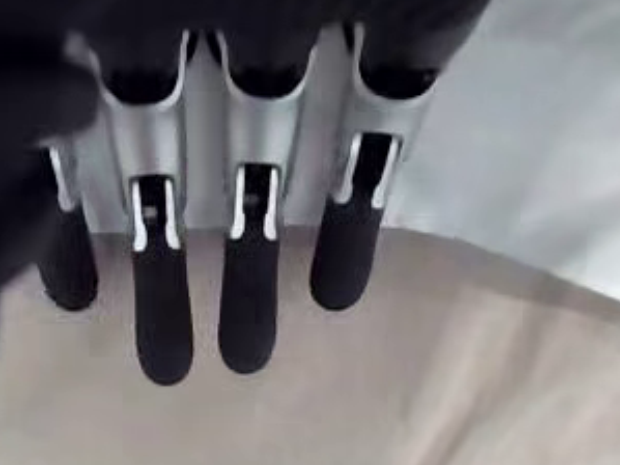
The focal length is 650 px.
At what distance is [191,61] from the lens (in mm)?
116

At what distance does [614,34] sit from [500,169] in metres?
0.039

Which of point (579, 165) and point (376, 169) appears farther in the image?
point (579, 165)

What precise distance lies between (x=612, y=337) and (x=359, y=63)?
13.5 centimetres

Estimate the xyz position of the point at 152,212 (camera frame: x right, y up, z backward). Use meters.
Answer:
(-0.032, 0.004, -0.131)

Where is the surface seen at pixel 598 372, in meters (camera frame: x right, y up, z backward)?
(0.087, -0.043, -0.203)

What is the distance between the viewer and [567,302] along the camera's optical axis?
0.661 ft

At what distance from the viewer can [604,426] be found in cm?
20.7

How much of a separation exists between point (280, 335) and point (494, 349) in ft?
0.209

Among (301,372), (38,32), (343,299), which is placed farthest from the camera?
(301,372)

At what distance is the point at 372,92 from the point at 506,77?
2.74 inches

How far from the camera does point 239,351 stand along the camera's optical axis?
16.0cm

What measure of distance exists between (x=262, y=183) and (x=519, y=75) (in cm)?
8.2

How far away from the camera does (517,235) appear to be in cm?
18.8

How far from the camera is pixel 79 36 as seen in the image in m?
0.084

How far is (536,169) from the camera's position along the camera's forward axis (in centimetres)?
18.4

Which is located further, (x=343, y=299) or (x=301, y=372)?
(x=301, y=372)

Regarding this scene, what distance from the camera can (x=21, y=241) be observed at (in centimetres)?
6.5

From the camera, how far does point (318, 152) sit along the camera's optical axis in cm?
13.0

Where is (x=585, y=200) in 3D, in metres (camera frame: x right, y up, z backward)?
(0.072, 0.007, -0.186)

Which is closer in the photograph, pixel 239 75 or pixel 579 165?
pixel 239 75

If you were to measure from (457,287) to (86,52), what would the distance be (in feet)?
0.442

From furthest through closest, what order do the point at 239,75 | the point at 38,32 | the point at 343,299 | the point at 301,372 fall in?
1. the point at 301,372
2. the point at 343,299
3. the point at 239,75
4. the point at 38,32
